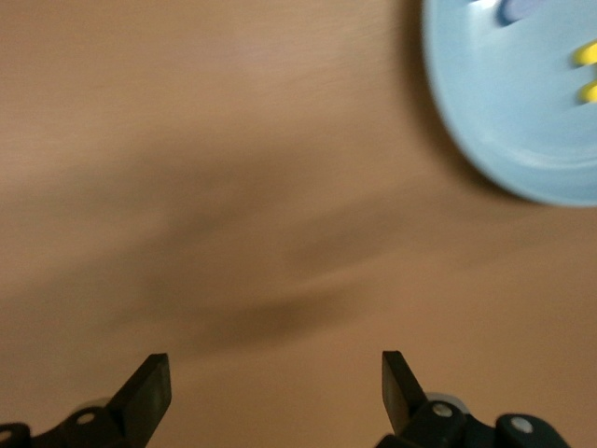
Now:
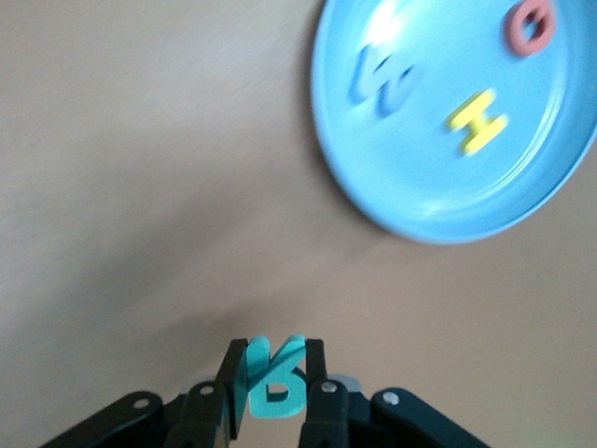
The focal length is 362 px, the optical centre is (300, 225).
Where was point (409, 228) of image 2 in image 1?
[493, 166]
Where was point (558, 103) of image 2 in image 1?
out of view
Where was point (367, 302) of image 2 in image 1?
[411, 251]
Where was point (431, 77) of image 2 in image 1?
out of view
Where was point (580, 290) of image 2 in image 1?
out of view
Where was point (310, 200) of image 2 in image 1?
[384, 106]
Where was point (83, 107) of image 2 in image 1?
out of view
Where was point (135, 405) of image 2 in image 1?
on the gripper
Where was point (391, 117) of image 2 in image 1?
[510, 29]
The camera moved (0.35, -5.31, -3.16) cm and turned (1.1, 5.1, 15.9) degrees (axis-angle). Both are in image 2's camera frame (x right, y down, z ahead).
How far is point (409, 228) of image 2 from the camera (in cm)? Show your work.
Match in image 1: (493, 166)
Lens distortion: small
Without the rotation = (493, 166) rotated by (-1.1, -5.1, -15.9) degrees = (432, 131)
Parallax in y = 131 - 228 = -97 px
Pixels from centre = 131 - 225 = -94 px
Depth = (focal length · move down - pixels from centre · move ahead) / parallax = (362 · (-5.31) - (-94) · (-3.16)) / (-97) = (-1922.22 - 297.04) / (-97) = -2219.26 / (-97) = 22.9 cm
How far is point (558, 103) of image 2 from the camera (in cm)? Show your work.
Match in image 1: out of view, so can't triangulate
Depth ≈ 24.4 cm
